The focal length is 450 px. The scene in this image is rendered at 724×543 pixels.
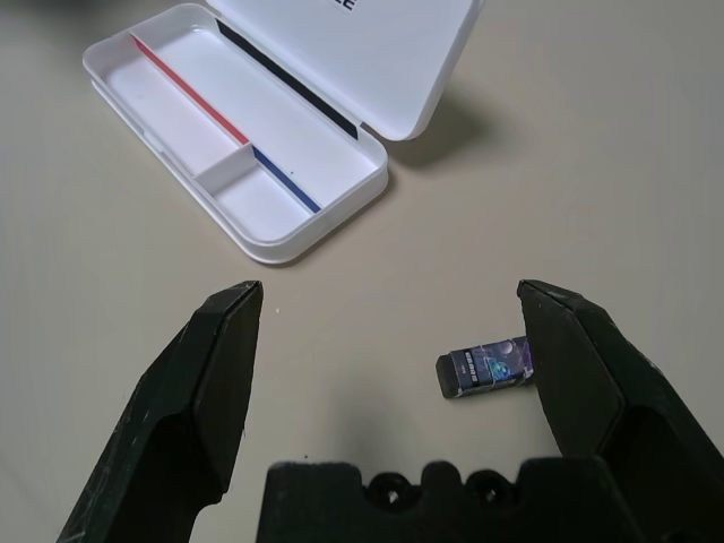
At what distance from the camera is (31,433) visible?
0.181m

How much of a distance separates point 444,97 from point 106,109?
20.1cm

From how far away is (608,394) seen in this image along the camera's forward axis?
79 mm

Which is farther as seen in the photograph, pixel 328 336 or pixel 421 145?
pixel 421 145

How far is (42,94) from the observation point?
27.5cm

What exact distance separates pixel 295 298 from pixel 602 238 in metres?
0.143

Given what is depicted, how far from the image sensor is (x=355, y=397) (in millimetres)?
179

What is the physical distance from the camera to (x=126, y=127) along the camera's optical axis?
260 mm

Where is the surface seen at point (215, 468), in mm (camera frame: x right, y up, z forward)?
(-26, -38, 85)

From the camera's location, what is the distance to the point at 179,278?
0.208 meters

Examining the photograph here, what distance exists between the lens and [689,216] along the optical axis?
0.205 metres

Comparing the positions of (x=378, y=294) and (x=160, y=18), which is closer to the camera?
(x=378, y=294)

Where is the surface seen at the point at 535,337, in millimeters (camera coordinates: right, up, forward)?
(45, -17, 111)

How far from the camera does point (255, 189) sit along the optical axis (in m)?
0.228

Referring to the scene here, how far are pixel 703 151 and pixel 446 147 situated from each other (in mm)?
128

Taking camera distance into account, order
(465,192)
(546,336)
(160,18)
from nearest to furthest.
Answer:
(546,336)
(465,192)
(160,18)

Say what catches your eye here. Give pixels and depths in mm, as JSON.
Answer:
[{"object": "small dark cylinder", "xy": [484, 368], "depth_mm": 172}]

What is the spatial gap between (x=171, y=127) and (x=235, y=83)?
4.8 centimetres
